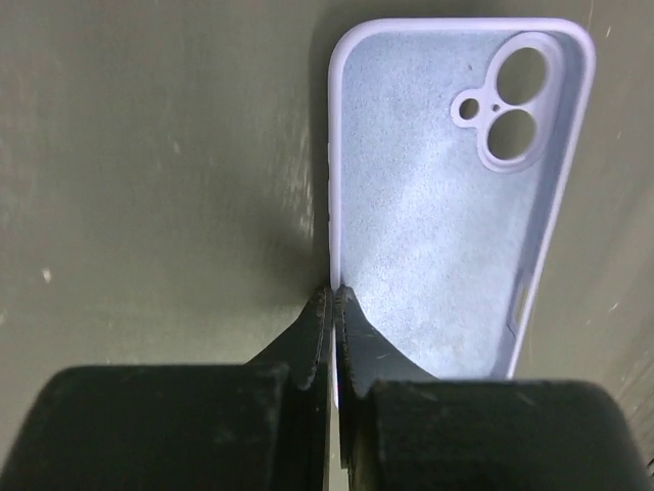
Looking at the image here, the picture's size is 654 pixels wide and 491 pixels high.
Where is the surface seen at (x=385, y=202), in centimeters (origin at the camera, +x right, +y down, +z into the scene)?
(1.9, -1.5, 14.0)

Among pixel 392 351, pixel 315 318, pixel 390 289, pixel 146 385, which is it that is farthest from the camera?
pixel 390 289

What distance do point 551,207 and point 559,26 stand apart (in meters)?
0.07

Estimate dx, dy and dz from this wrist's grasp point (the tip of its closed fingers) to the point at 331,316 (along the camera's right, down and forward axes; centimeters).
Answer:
(-0.1, 0.1, -3.4)

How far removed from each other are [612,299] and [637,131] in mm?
101

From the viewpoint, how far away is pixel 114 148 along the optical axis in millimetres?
104

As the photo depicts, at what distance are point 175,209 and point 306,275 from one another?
0.05m

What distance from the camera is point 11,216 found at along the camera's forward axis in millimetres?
103

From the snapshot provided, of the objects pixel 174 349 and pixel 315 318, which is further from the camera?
pixel 174 349

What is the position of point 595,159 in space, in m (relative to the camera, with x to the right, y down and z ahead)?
(0.114, -0.038, 0.171)

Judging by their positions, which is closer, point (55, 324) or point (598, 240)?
point (55, 324)

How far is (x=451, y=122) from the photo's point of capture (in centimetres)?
13.4

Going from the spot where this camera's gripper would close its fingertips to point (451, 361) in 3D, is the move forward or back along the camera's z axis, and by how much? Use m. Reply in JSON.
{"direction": "forward", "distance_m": 0.042}

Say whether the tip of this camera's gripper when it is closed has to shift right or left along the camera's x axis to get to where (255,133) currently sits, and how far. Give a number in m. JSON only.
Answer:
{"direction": "left", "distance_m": 0.023}

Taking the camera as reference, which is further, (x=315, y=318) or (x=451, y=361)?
(x=451, y=361)

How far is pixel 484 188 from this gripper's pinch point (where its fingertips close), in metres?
0.07

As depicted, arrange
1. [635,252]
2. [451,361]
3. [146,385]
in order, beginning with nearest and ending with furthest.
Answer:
1. [146,385]
2. [451,361]
3. [635,252]

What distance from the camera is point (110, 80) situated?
98 mm

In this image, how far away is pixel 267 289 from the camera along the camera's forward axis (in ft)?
0.46

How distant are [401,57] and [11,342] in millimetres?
144

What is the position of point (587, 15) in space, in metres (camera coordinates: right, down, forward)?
(0.089, -0.080, 0.138)

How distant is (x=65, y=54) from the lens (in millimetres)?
92

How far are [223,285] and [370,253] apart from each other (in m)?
0.05

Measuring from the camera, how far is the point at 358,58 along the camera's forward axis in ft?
0.38

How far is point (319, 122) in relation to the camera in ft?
0.40

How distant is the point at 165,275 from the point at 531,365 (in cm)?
20.5

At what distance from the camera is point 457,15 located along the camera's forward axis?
12.2 cm
